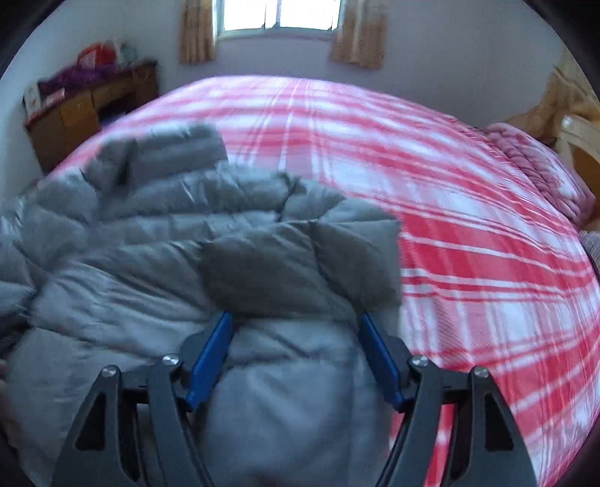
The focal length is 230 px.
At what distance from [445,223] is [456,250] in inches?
1.52

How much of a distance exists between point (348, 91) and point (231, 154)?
72.2 centimetres

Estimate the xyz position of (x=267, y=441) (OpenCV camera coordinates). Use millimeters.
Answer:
(-11, 75, 70)

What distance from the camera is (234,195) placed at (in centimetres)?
16.6

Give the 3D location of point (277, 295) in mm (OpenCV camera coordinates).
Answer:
(-8, 20, 115)

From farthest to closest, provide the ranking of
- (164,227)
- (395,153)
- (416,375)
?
(395,153) → (164,227) → (416,375)

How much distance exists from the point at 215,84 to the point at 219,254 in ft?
3.165

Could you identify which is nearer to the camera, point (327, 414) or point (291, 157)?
point (327, 414)

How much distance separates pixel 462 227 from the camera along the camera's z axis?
0.212 m

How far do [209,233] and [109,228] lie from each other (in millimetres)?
101

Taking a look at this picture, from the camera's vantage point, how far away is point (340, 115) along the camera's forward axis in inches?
16.57

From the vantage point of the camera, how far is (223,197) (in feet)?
0.539

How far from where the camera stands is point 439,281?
16.4cm

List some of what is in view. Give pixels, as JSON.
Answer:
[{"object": "pink pillow", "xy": [532, 165]}]

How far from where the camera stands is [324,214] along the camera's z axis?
0.518ft

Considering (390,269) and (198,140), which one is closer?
(390,269)

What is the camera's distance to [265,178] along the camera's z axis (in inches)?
7.32

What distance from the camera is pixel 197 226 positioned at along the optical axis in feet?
0.468
